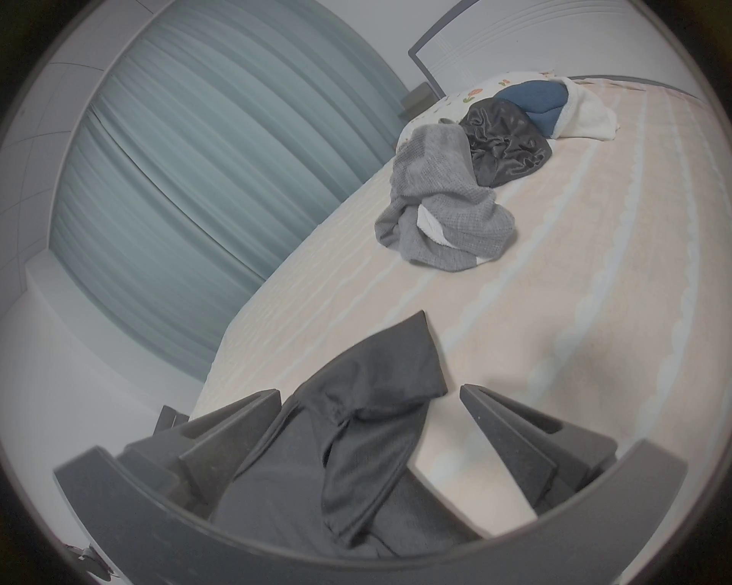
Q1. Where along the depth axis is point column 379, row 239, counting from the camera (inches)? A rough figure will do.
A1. 13 in.

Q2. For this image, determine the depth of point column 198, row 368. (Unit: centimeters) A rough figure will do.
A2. 166 cm.

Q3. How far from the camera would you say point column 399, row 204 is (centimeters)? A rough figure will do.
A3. 28 cm.

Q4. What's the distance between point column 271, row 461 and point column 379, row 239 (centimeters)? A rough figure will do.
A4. 36 cm.

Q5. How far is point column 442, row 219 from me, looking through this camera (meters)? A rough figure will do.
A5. 0.18 m.

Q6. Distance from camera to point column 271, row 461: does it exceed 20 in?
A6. No.

